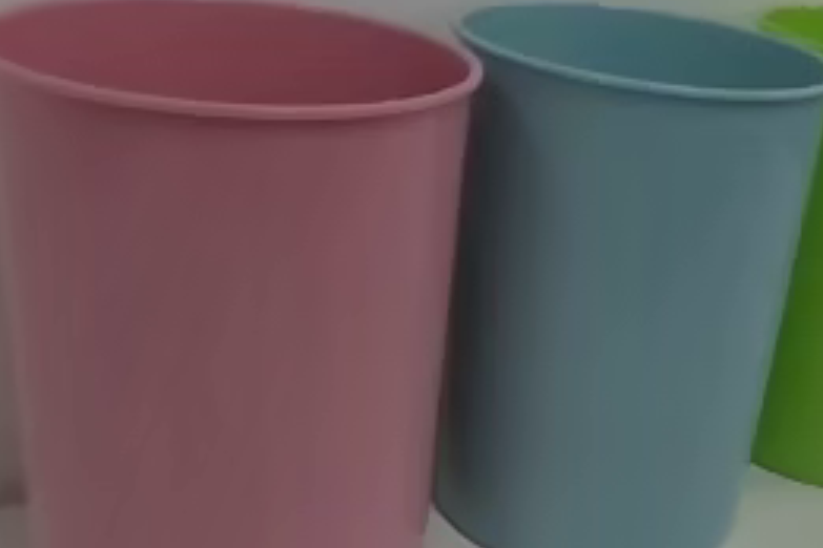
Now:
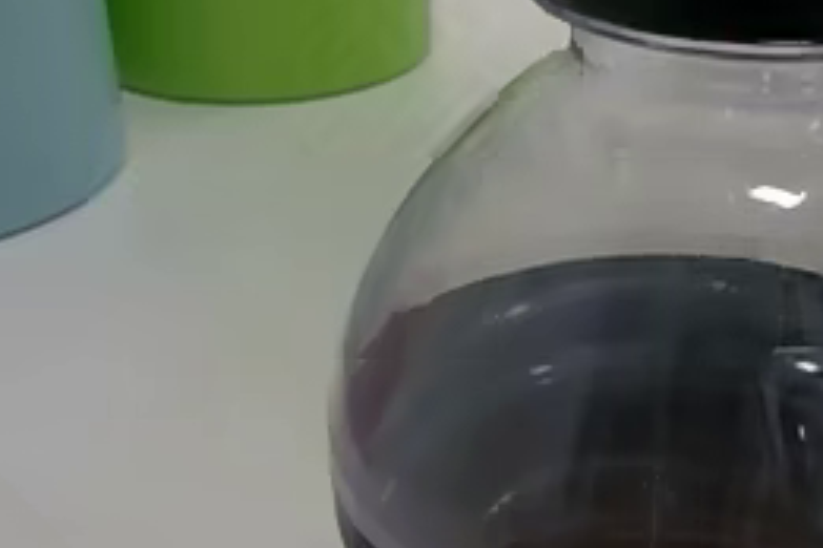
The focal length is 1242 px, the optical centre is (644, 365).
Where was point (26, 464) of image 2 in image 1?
out of view
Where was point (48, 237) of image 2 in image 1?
out of view
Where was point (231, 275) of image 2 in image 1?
out of view
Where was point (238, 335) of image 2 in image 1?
out of view
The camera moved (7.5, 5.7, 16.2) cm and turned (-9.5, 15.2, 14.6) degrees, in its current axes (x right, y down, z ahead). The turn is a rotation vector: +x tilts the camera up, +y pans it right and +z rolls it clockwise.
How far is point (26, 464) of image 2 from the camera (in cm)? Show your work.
In image 1: out of view, so can't triangulate
Depth by eye ≈ 30.0 cm
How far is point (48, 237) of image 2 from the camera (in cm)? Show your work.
In image 1: out of view, so can't triangulate
Depth by eye ≈ 40.1 cm
